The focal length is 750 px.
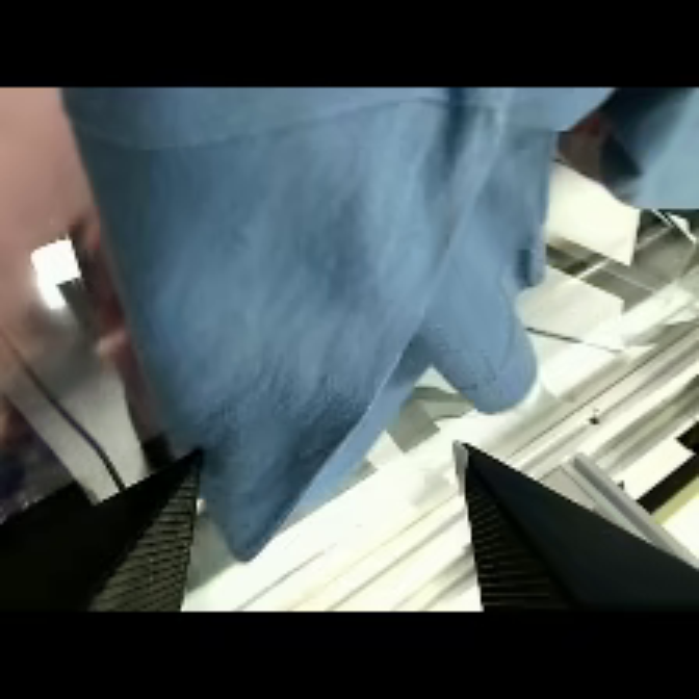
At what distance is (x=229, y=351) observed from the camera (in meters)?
0.15

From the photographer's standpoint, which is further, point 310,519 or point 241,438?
point 310,519

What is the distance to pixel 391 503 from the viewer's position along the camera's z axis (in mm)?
354

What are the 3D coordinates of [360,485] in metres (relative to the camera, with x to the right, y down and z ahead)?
(0.015, 0.053, 0.318)

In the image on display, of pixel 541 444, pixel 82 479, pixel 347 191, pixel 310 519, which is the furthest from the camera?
pixel 541 444

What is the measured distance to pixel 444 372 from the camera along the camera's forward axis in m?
0.22

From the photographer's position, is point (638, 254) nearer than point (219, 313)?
No

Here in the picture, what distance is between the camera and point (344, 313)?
6.41 inches

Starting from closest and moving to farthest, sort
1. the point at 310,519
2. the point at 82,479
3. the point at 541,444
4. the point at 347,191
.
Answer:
the point at 347,191 < the point at 82,479 < the point at 310,519 < the point at 541,444

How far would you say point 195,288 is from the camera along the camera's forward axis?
135 millimetres

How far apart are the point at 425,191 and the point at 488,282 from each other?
0.06 metres

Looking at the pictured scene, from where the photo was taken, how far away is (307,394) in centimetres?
17.2

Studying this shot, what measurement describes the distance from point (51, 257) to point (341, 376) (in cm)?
6.8

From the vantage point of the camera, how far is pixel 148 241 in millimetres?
127

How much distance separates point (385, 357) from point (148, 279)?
0.07 metres

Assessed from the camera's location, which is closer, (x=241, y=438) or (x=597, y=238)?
(x=241, y=438)

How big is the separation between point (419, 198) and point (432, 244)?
0.01 metres

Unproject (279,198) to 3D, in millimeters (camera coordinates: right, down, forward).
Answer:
(-8, -29, 132)

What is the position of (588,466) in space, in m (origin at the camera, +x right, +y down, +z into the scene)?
(0.154, 0.062, 0.439)

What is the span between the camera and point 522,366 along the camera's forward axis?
8.97 inches

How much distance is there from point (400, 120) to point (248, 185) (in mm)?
35

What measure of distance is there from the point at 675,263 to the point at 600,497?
0.449 feet

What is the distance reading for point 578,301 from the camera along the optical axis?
1.235ft
